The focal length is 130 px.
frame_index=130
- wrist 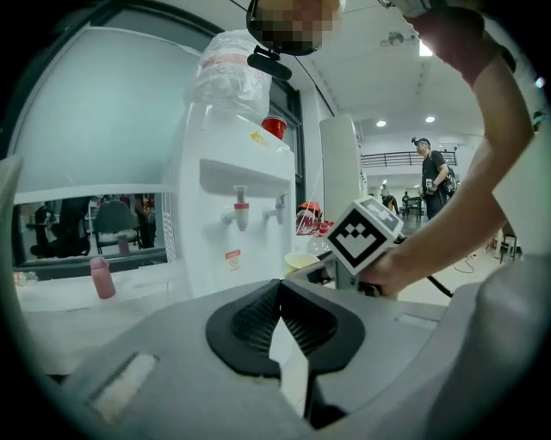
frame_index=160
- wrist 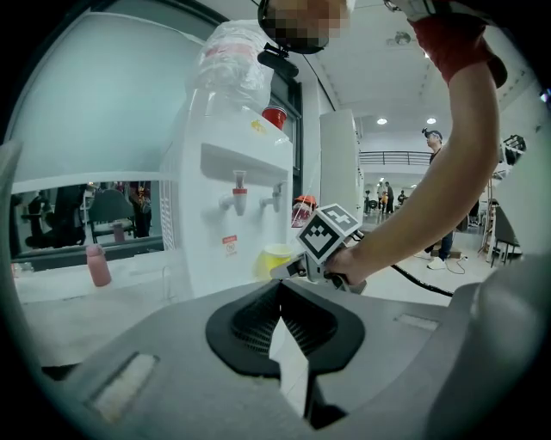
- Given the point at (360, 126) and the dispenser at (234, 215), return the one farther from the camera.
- The point at (360, 126).
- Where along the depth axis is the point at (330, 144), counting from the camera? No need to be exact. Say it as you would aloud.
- One thousand three hundred eighty-six millimetres.
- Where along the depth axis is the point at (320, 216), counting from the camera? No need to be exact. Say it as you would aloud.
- One hundred ninety-seven millimetres.
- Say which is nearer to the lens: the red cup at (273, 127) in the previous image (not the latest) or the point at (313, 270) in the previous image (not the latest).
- The point at (313, 270) in the previous image (not the latest).
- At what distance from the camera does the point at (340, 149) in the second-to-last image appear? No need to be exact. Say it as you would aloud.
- One thousand three hundred thirty-four millimetres.
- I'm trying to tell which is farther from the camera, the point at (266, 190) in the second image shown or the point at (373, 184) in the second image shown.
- The point at (373, 184) in the second image shown.
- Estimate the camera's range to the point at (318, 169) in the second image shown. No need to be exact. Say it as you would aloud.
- One thousand five hundred two millimetres.
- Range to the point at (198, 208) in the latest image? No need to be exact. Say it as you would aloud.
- One hundred eighty-one millimetres.
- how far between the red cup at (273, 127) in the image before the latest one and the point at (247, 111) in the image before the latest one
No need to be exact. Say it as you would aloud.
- Eighty-two millimetres.
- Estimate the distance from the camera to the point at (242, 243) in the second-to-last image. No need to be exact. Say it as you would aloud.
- Two hundred fifty-one millimetres.
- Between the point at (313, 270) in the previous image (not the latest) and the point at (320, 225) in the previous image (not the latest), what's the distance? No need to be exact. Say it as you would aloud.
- One thousand one hundred forty-seven millimetres.
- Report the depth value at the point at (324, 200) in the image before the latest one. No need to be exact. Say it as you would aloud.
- One thousand five hundred eleven millimetres.
